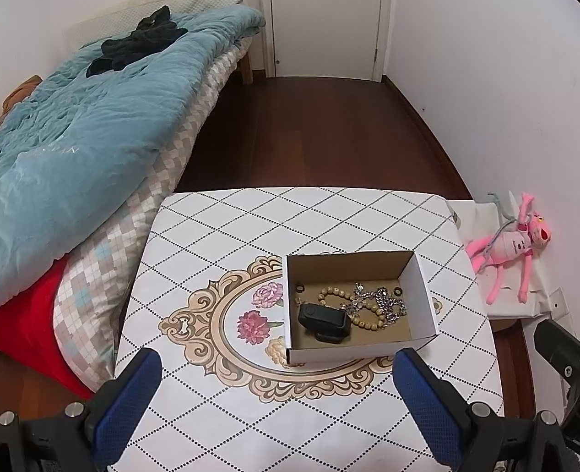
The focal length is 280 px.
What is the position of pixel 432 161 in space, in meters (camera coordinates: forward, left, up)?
(1.352, -0.769, 0.421)

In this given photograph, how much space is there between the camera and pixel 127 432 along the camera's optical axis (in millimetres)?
65

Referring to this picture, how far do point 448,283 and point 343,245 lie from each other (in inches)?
7.26

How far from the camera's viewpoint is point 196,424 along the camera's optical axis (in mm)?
271

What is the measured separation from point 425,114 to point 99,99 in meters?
1.633

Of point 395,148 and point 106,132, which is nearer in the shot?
point 106,132

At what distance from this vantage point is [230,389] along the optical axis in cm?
30.2

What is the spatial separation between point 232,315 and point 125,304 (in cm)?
22.0

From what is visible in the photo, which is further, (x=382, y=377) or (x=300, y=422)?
(x=382, y=377)

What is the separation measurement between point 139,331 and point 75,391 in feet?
0.858

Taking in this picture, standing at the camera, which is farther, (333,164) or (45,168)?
(333,164)

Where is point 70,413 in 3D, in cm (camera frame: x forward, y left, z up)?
(5.2, 6.6, -5.1)

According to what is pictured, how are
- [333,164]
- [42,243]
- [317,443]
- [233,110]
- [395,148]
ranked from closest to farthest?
[317,443] < [42,243] < [333,164] < [395,148] < [233,110]

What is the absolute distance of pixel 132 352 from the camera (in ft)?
1.057

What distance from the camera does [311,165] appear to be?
1.280m

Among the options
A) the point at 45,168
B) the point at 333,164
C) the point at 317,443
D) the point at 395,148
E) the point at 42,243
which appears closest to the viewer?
the point at 317,443

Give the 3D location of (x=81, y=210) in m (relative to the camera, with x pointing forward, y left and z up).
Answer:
(0.365, 0.337, 0.052)

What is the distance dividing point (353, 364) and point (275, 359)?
0.327 ft

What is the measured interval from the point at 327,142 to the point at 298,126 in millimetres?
217

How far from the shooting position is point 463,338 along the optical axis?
0.337m

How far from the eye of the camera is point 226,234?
1.481 feet

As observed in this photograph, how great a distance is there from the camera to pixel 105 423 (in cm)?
5.4

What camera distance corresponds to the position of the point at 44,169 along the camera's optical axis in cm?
33.5
